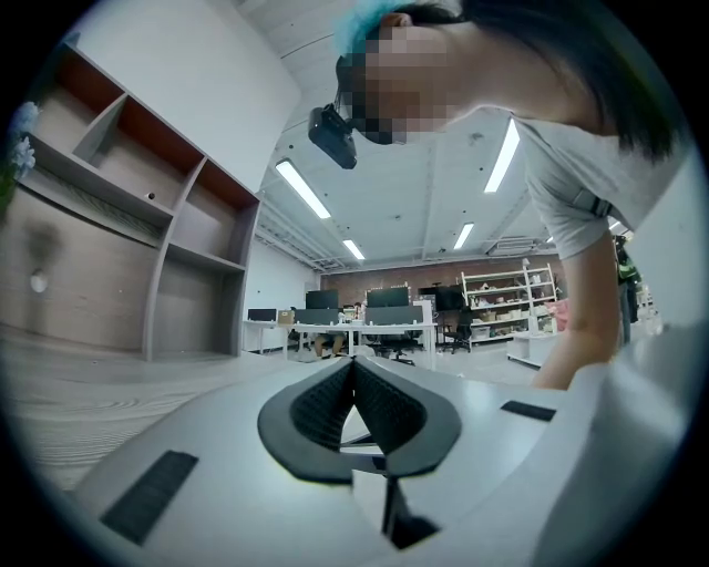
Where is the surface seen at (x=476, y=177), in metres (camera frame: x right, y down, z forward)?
(2.004, -1.702, 2.093)

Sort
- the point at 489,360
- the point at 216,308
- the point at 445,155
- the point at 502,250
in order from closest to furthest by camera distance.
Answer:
the point at 216,308, the point at 445,155, the point at 489,360, the point at 502,250

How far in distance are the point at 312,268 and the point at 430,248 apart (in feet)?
12.046

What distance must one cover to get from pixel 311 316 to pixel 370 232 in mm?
2414

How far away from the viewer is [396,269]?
5068 millimetres

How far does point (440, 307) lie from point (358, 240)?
2.997 metres

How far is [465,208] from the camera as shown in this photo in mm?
2878

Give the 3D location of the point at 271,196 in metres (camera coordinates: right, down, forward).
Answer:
(-1.424, -1.483, 2.543)

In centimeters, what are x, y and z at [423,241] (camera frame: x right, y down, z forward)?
(190.1, -108.8, 428.9)

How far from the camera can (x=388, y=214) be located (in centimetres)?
323.6

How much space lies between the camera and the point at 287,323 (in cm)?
268.7

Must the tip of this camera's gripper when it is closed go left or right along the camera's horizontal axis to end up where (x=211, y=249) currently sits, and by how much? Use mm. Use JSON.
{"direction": "left", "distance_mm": 501}

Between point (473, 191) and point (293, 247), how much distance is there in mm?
4354

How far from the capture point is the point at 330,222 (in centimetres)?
342.0

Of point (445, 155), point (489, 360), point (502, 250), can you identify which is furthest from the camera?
point (502, 250)

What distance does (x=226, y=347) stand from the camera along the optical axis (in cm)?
43.7

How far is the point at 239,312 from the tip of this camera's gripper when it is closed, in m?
0.500

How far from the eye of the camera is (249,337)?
316.3 cm

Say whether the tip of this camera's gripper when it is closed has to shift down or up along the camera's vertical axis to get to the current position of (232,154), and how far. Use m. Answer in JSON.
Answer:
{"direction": "up", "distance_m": 0.619}

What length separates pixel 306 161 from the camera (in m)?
1.984

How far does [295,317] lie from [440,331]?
12.792 feet

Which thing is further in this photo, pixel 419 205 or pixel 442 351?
pixel 442 351

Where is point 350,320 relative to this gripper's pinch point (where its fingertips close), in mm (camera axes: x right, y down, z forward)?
(-60, 544, 2398)

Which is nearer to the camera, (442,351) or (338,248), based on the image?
(442,351)

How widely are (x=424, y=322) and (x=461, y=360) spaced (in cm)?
156.7

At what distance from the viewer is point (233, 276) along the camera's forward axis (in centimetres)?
48.7

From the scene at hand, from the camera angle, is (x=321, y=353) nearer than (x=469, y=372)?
No
